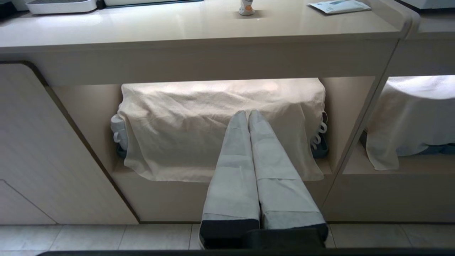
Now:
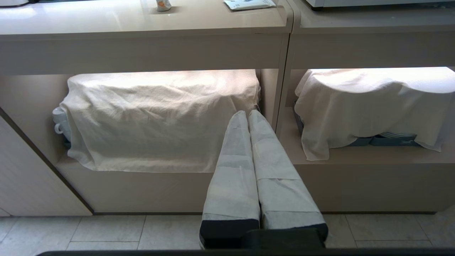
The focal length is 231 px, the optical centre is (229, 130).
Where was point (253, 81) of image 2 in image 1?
[319, 87]
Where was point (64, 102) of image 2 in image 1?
[121, 110]
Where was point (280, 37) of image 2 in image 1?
[387, 43]
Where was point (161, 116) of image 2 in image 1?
[224, 124]
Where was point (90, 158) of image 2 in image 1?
[146, 167]
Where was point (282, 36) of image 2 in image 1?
[389, 42]
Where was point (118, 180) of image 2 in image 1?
[173, 189]
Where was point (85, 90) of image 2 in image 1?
[142, 97]
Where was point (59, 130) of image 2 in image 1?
[117, 138]
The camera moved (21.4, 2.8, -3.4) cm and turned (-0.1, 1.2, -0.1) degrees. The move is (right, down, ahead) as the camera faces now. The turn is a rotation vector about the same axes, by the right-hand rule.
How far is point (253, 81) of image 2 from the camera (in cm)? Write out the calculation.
Same point in image 1: (319, 87)
Lens distortion: small
With the camera's turn undone = (319, 87) rotated by (0.1, -1.2, 0.1) degrees = (314, 87)
Parallax in x = 314 − 253 = 61 px
Pixels from centre = 314 − 229 = 85 px
Depth = (focal length × move right − pixels from centre × move ahead) ÷ parallax = (231 × 21.4 − 85 × (-3.4)) ÷ 61 = (4943.4 − (-289)) ÷ 61 = 5232.4 ÷ 61 = 85.8 cm
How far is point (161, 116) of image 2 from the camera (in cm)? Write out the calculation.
Same point in image 1: (224, 124)
Lens distortion: small
With the camera's turn undone = (224, 124) rotated by (0.1, -1.2, 0.1) degrees = (219, 124)
Parallax in x = 219 − 161 = 58 px
Pixels from centre = 219 − 229 = -10 px
Depth = (focal length × move right − pixels from centre × move ahead) ÷ parallax = (231 × 21.4 − (-10) × (-3.4)) ÷ 58 = (4943.4 − 34) ÷ 58 = 4909.4 ÷ 58 = 84.6 cm
